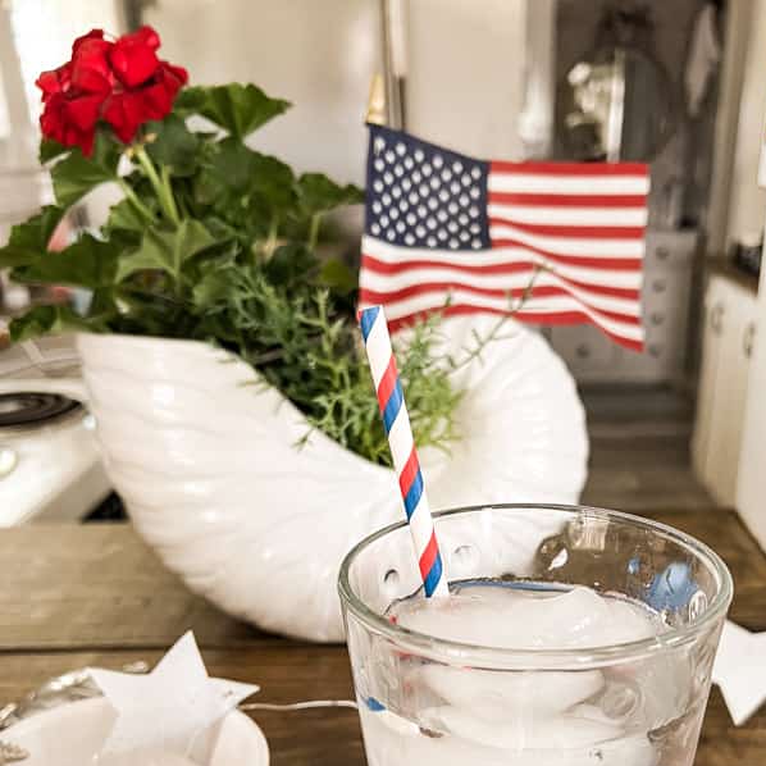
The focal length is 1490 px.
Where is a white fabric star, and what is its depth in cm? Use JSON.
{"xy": [169, 703], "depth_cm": 46.0}
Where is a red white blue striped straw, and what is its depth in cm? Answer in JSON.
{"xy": [402, 450], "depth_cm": 38.3}
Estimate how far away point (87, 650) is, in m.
0.589
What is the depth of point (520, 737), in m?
0.335
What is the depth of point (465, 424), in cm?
59.5
